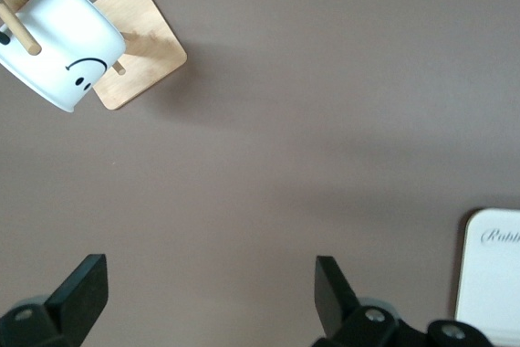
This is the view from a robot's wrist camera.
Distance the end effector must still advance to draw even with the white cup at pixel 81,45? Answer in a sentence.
The forward distance from the fingertips along the gripper's pointing direction to the white cup at pixel 81,45 is 152 millimeters.
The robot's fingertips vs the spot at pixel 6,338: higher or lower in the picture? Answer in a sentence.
In the picture, the robot's fingertips appear higher than the spot at pixel 6,338.
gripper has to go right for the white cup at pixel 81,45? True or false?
False
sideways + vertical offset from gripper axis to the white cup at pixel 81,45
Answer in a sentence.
Move the gripper 121 millimeters to the left and 132 millimeters up.
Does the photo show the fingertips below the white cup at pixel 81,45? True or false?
True.
